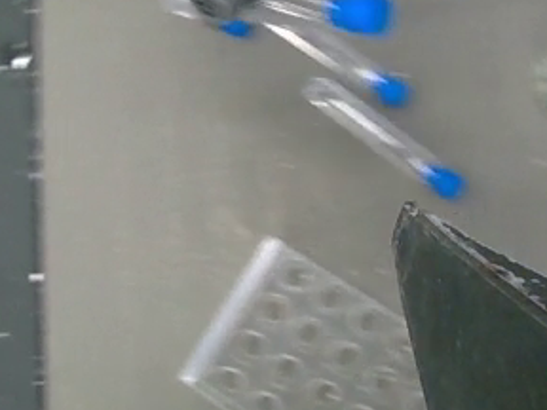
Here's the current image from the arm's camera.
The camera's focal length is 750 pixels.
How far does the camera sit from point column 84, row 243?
It's about 0.379 meters away.
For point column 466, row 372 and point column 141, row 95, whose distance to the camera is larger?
The farther one is point column 141, row 95.
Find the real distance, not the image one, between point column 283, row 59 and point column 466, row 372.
0.284 meters
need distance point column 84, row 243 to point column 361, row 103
Best guess: 0.158 meters.
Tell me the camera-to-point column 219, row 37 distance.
That's 0.389 meters.
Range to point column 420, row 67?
Looks like 0.380 meters.
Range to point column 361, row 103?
Around 0.379 meters.
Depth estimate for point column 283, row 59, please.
0.385 meters, roughly.
